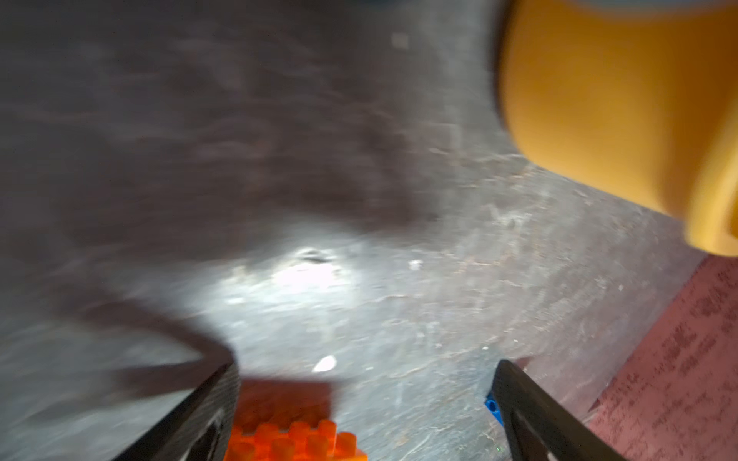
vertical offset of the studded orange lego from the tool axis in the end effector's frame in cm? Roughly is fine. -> 4 centimetres down
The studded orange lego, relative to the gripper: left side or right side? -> Left
